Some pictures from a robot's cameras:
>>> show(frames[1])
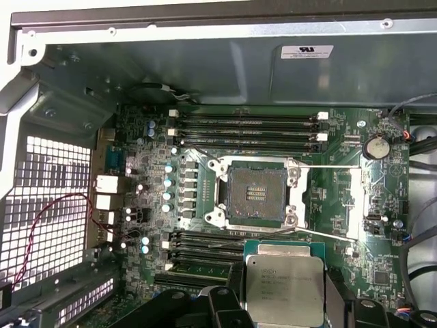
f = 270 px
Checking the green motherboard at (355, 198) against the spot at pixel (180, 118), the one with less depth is the green motherboard at (355, 198).
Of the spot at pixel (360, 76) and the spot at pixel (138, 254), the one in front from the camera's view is the spot at pixel (360, 76).
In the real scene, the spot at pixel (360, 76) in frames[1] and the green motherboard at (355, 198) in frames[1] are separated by 8.6 cm, point to point.
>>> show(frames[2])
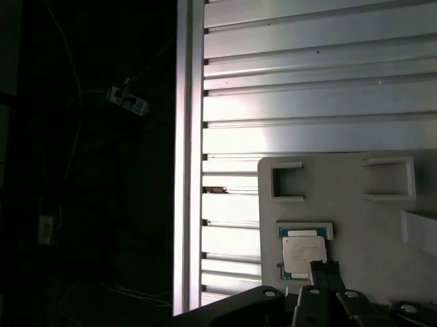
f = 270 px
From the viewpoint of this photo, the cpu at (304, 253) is 27.2 cm away.
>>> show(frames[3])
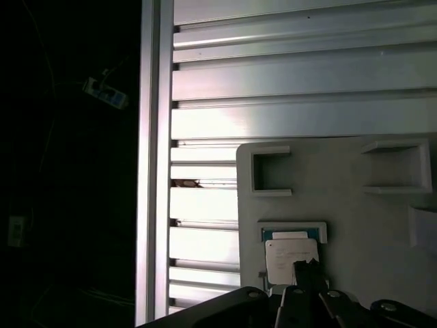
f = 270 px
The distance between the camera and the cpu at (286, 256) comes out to 22.2 cm.
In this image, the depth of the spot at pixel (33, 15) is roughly 144.4 cm.
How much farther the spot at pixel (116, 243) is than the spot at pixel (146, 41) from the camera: 94.6 cm.
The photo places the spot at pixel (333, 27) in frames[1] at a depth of 12.4 cm.
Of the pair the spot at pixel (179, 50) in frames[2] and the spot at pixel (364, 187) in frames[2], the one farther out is the spot at pixel (179, 50) in frames[2].
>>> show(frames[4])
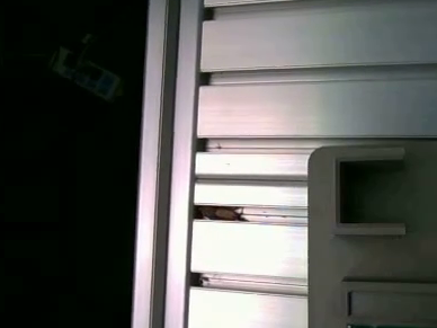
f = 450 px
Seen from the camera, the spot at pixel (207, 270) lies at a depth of 25.1 cm.
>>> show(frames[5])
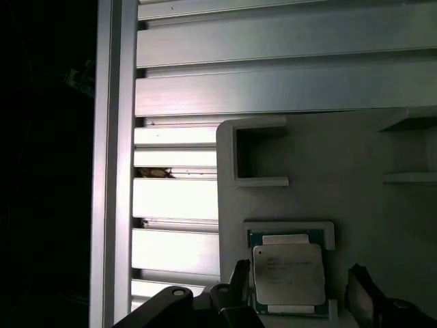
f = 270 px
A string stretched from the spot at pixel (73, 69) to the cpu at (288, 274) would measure 127.5 cm.
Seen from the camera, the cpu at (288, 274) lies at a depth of 16.4 cm.
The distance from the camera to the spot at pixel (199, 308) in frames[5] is 10.1 cm.
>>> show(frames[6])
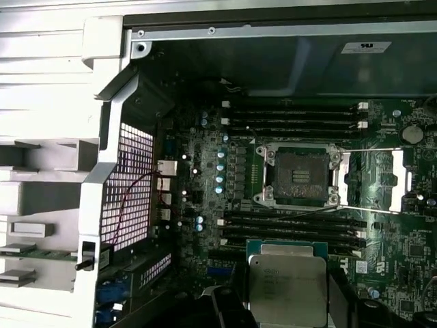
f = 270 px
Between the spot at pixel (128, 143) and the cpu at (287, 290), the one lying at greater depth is the spot at pixel (128, 143).
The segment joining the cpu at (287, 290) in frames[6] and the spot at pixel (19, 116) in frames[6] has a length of 41.7 cm.
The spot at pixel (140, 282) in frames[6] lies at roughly 22.4 cm from the camera.
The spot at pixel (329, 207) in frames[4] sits 22.8 cm from the camera.
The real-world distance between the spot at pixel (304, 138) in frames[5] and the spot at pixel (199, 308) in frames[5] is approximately 12.5 cm.
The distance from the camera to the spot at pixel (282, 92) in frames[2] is 30.2 cm.
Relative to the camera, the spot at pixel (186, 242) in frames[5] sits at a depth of 20.1 cm.
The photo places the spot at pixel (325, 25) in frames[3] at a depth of 24.0 cm.
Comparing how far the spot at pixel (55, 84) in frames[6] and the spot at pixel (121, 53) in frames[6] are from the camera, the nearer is the spot at pixel (121, 53) in frames[6].
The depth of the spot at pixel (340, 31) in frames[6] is 16.1 cm.
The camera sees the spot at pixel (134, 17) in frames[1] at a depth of 13.9 cm.
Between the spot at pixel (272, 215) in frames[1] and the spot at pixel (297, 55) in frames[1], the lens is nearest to the spot at pixel (297, 55) in frames[1].
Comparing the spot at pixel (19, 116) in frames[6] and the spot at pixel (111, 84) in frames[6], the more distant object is the spot at pixel (19, 116) in frames[6].
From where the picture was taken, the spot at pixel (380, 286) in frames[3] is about 21.7 cm away.
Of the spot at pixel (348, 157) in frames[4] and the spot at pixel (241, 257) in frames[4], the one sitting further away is the spot at pixel (241, 257) in frames[4].
